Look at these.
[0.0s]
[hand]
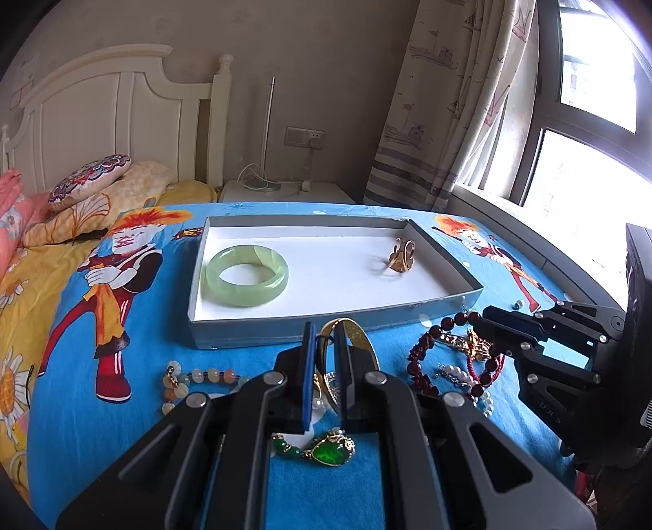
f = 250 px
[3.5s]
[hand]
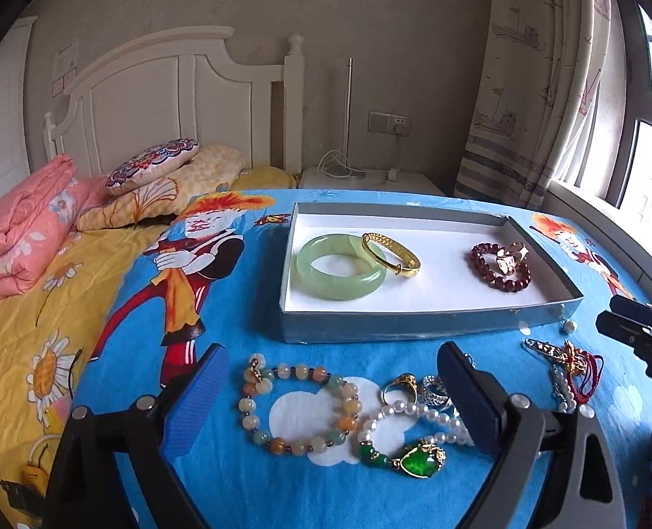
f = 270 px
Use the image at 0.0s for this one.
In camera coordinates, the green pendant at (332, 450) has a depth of 0.117 meters.
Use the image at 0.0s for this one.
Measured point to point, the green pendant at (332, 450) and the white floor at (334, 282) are 0.169 meters apart.
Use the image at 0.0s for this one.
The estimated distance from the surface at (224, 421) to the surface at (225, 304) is 0.151 meters.
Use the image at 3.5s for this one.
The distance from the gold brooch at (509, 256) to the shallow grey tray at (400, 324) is 0.177 meters.
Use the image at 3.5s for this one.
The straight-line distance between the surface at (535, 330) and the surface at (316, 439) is 0.211 meters.
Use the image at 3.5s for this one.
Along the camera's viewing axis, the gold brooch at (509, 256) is 0.247 meters out.
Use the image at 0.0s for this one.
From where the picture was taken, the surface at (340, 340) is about 0.103 meters away.
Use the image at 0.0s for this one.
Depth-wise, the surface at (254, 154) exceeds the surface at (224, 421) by 0.905 meters.
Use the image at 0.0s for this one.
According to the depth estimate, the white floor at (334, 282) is 0.259 meters from the camera.
